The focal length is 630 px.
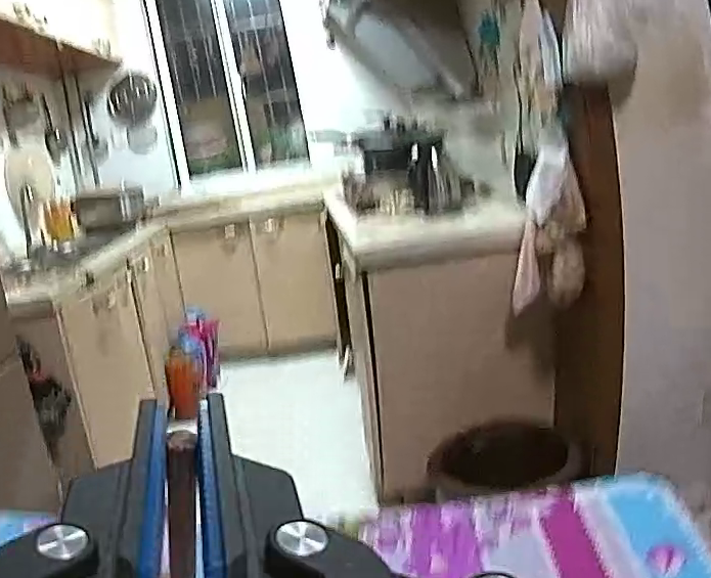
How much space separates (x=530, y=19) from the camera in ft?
4.319

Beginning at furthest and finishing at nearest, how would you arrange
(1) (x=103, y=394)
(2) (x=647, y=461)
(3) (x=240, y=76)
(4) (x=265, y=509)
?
(3) (x=240, y=76) → (1) (x=103, y=394) → (2) (x=647, y=461) → (4) (x=265, y=509)

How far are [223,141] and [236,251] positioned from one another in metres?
0.786

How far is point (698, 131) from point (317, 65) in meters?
2.404

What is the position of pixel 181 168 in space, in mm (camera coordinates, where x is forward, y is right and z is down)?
(3311, -942, -667)

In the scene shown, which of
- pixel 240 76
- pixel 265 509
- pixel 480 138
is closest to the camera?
pixel 265 509

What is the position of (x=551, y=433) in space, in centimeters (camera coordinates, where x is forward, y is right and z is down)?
(159.4, 53.9, 37.5)

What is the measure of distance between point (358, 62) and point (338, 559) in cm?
339.9

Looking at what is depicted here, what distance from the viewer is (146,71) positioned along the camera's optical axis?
122.02 inches

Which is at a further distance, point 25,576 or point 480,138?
point 480,138

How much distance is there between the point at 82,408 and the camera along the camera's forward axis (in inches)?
63.34

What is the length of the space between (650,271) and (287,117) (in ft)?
8.150

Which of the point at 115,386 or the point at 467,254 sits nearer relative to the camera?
the point at 467,254

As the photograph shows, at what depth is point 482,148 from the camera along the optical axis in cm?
216.8

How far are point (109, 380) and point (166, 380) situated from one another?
626mm

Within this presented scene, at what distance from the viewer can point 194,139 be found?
10.938 ft

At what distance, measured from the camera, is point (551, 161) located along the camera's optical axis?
1356mm

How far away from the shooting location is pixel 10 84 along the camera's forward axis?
2.371 m

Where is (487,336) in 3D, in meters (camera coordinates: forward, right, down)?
(1.624, 0.350, 0.122)

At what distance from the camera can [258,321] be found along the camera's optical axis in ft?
9.995

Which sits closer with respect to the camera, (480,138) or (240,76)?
(480,138)

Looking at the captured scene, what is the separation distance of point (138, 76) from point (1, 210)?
4.137 ft

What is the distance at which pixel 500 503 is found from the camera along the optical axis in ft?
1.913
